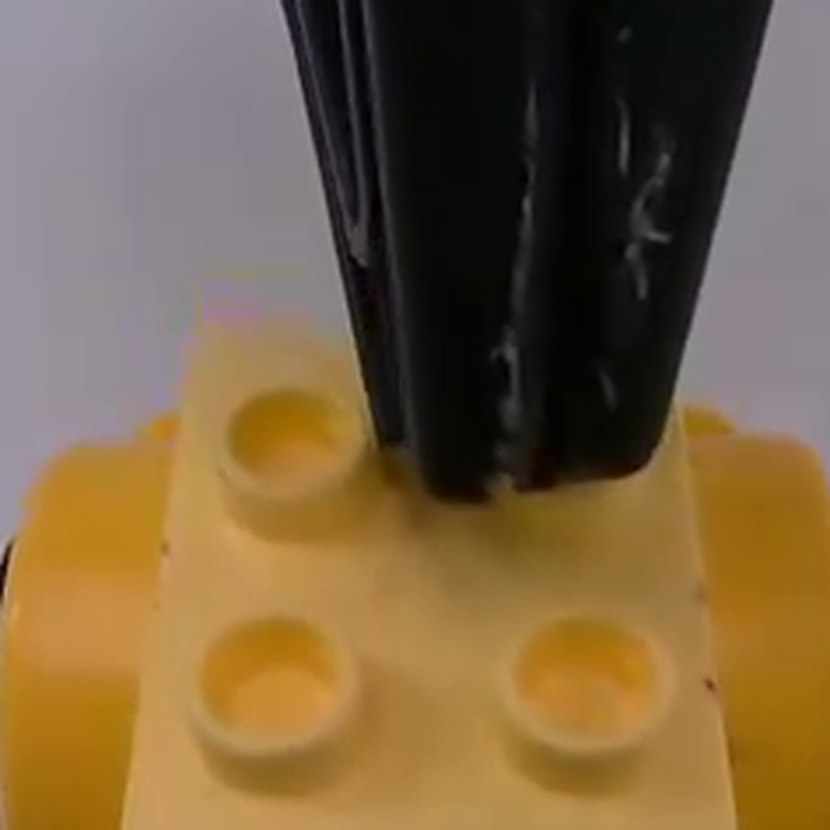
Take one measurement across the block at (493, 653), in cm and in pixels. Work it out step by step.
Real size ≈ 3.2 cm
Edge pixels: (145, 653), (709, 653)
Apparent size = 709 - 145 = 564 px
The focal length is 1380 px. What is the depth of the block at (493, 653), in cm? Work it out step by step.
Depth = focal length * real size / apparent size = 1380 * 3.2 / 564 = 7.8 cm
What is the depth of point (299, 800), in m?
0.074
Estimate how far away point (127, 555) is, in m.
0.092
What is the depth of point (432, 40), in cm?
6.0
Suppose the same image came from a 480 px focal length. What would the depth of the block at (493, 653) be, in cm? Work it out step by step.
Depth = focal length * real size / apparent size = 480 * 3.2 / 564 = 2.7 cm
